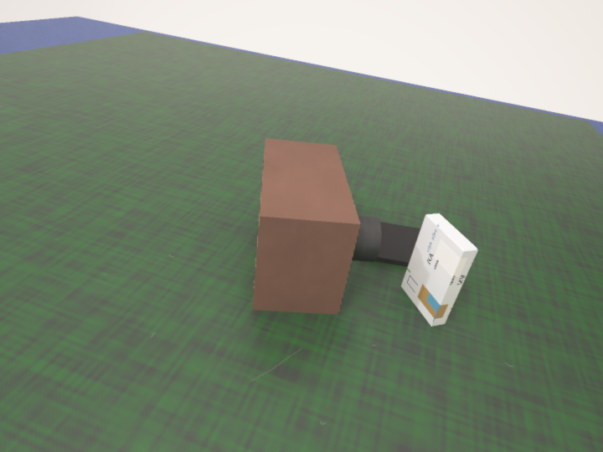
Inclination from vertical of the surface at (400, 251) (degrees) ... 90
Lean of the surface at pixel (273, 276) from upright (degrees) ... 0
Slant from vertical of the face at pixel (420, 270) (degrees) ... 0
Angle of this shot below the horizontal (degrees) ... 33
